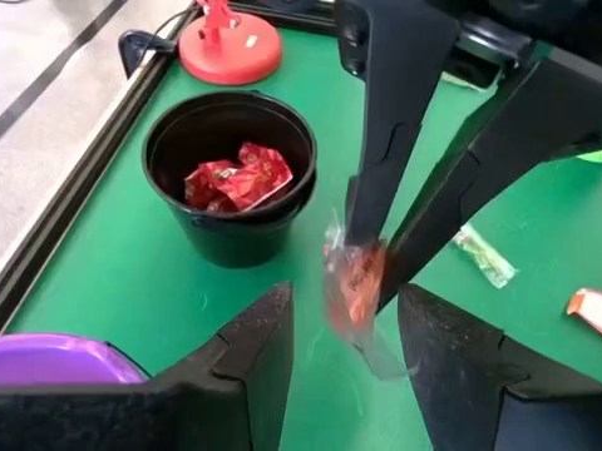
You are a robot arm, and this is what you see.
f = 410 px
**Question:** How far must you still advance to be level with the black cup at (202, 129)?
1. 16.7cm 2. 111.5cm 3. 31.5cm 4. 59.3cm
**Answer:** 3

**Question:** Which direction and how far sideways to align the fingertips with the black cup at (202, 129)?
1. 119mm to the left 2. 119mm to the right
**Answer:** 1

